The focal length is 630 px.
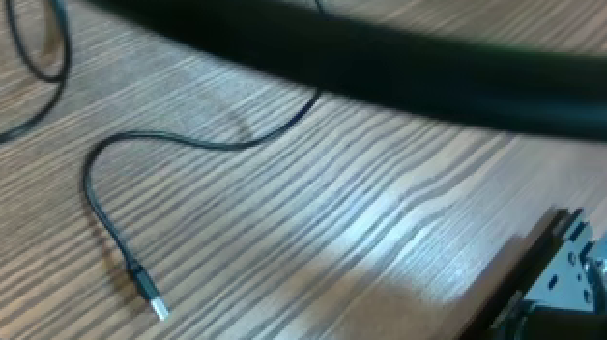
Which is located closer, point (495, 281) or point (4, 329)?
point (4, 329)

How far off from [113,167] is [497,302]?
32.4cm

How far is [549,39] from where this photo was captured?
59.3 cm

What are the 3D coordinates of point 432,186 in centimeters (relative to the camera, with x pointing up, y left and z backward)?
(-1.1, -9.0, -46.5)

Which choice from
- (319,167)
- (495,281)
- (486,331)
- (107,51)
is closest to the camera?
(107,51)

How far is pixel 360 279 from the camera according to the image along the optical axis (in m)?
0.41

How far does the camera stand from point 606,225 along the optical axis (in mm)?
630

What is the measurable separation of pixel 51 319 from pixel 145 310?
0.05 metres

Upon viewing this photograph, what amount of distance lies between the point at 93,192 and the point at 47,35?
3.10 inches

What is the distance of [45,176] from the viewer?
0.28m

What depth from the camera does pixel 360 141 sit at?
0.42m

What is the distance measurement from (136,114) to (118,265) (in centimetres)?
7.7

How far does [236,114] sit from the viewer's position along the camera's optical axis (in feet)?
1.17

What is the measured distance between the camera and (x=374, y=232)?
42.2cm

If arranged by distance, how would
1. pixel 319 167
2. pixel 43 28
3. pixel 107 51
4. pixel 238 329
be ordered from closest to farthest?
pixel 43 28, pixel 107 51, pixel 238 329, pixel 319 167

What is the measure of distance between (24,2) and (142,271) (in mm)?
142

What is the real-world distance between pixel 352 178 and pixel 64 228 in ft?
0.63

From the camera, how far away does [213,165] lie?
0.34m

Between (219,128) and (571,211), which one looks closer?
(219,128)

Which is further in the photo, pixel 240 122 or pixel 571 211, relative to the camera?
pixel 571 211

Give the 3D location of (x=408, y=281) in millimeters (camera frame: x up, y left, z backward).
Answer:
(-75, -70, -441)

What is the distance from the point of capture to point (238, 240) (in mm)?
351

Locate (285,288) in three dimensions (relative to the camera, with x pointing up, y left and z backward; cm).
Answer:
(-6.9, 1.2, -36.9)
